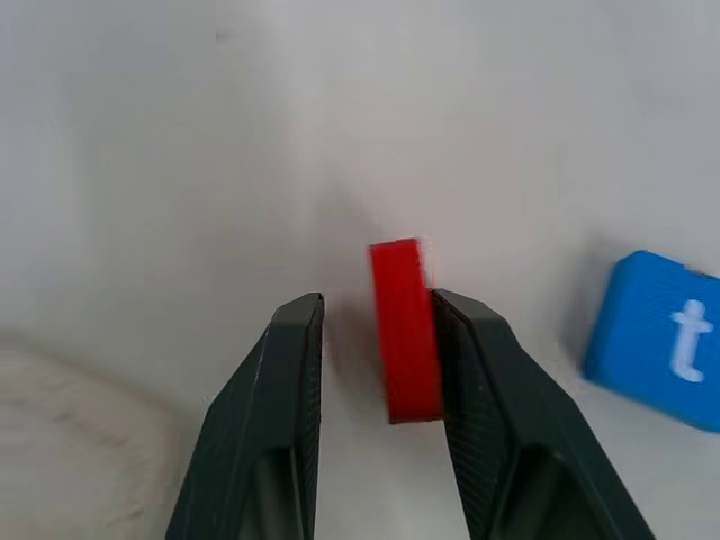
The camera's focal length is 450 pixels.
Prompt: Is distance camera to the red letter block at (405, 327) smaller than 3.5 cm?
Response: No.

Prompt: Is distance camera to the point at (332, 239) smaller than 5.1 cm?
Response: No.

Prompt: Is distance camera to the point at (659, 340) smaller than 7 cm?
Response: No.

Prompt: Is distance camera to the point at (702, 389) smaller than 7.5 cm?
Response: No.

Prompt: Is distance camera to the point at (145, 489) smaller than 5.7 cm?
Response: No.

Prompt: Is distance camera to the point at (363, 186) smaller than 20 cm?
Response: Yes.

